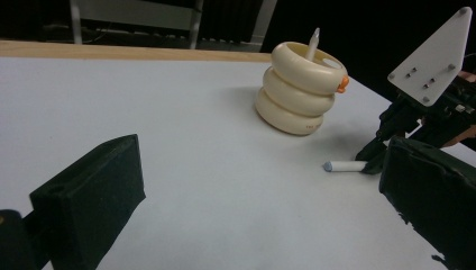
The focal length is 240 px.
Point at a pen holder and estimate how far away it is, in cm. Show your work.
Location: (300, 88)
Opposite edges: (263, 75), (332, 102)
Apparent size = √((332 − 263)² + (102 − 75)²) = 74 px
Actual size ≈ 9.6 cm
Depth = focal length × actual size / apparent size = 240 × 9.6 / 74 = 31.1 cm
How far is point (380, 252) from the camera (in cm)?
22.1
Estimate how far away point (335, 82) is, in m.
0.287
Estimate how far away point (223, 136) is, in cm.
28.7
